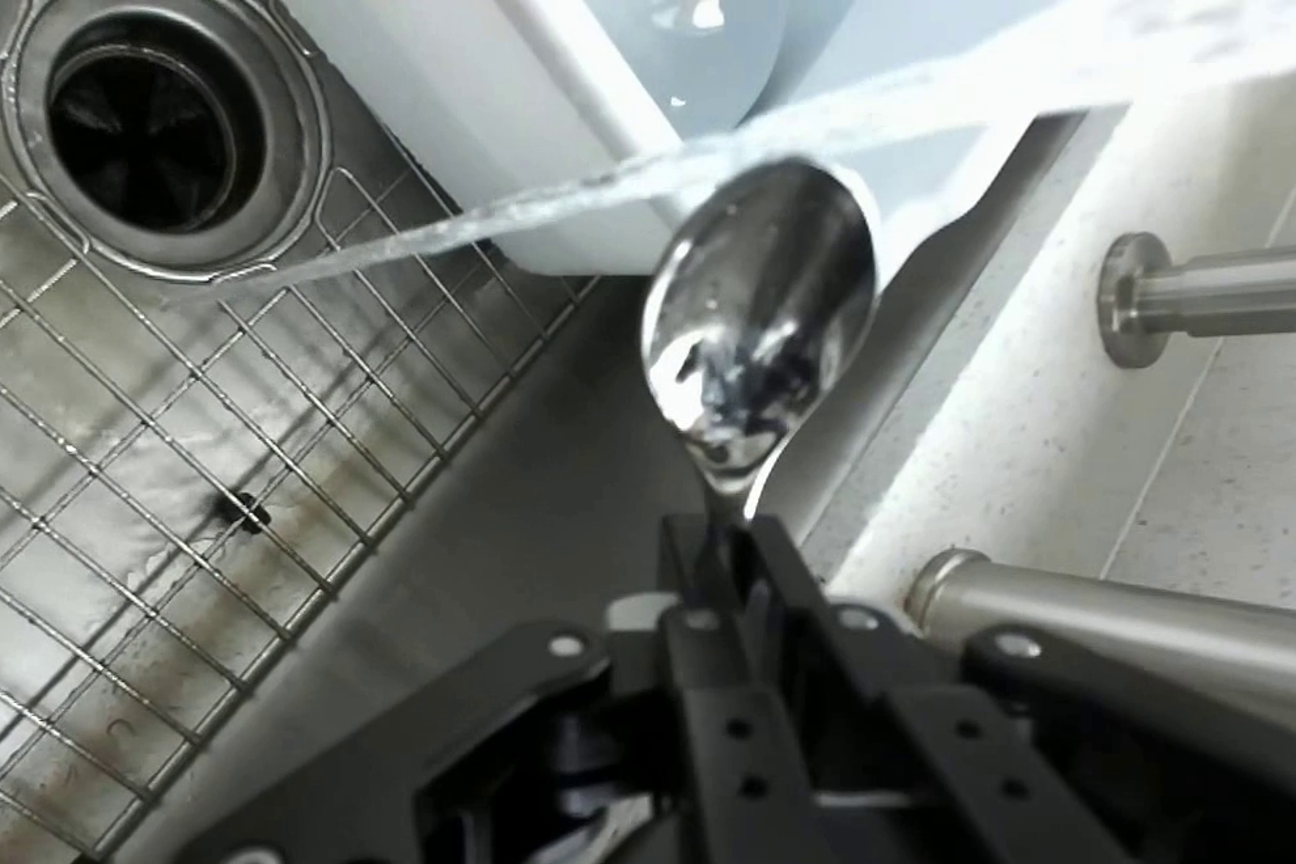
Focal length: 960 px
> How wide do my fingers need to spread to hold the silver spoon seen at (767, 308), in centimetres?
4.8 cm
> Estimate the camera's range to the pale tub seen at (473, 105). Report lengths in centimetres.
33.0 cm
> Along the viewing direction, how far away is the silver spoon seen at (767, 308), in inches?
6.4 in
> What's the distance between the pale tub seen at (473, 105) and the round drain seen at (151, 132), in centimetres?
15.8 cm
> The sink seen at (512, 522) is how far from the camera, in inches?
16.3 in
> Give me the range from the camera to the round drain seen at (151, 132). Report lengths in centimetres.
40.2 cm
